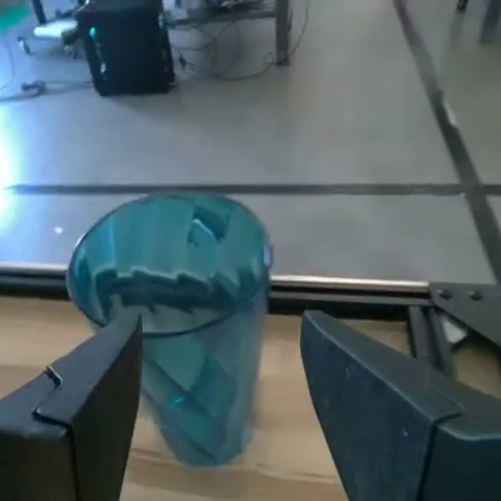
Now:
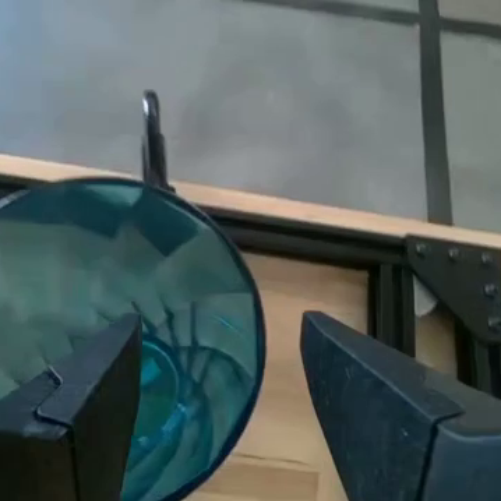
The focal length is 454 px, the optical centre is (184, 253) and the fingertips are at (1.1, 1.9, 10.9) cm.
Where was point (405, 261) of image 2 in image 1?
[431, 302]
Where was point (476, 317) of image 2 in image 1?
out of view
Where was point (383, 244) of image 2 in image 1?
[411, 293]
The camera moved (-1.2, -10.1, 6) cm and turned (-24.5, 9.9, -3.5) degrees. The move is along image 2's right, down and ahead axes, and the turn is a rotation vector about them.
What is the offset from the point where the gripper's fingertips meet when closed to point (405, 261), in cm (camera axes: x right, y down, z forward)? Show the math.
In image 1: (431, 302)
Lens distortion: small
Corrected for the turn = (431, 302) rotated by (24.5, -9.9, 3.5) degrees = (346, 119)
Shift in y = 119 - 261 = -142 px
Pixels from centre = 119 - 253 = -134 px
Depth = (focal length * move down - pixels from centre * move ahead) / shift = (454 * (-10.1) - (-134) * 6) / (-142) = (-4585.4 - (-804)) / (-142) = -3781.4 / (-142) = 26.6 cm
Right of the camera = (x - centre x) * depth / focal length = (405 - 184) * 26.6 / 454 = 12.9 cm
Down from the camera = (y - centre y) * depth / focal length = (261 - 253) * 26.6 / 454 = 0.5 cm
Offset = (right, down, depth) - fingertips = (12.9, 0.5, 26.6) - (1.1, 1.9, 10.9) = (11.8, -1.4, 15.7) cm
Between the fingers? no
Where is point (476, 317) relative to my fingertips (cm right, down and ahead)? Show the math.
In image 1: out of view, so can't triangulate
Depth by eye ~ 25.3 cm
Right of the camera = (x - centre x) * depth / focal length = (476 - 184) * 25.3 / 454 = 16.3 cm
Down from the camera = (y - centre y) * depth / focal length = (317 - 253) * 25.3 / 454 = 3.6 cm
Offset = (right, down, depth) - fingertips = (16.3, 3.6, 25.3) - (1.1, 1.9, 10.9) = (15.2, 1.7, 14.4) cm
Between the fingers? no
